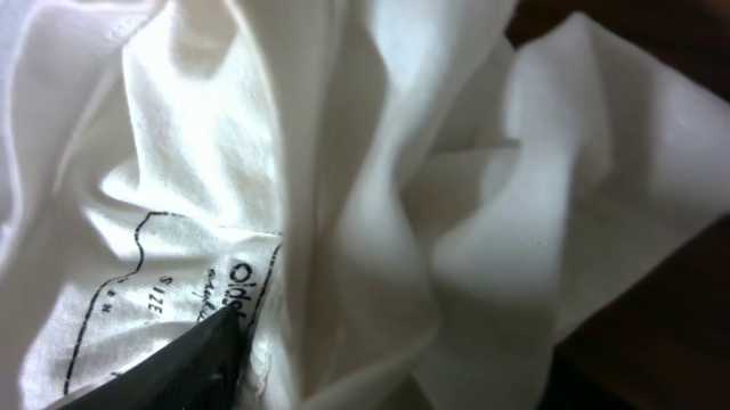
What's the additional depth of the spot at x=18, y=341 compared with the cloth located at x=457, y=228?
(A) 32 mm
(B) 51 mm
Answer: (A) 32 mm
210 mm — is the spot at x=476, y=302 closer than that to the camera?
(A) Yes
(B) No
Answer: (A) Yes
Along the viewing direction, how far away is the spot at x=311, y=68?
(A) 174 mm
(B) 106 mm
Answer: (B) 106 mm
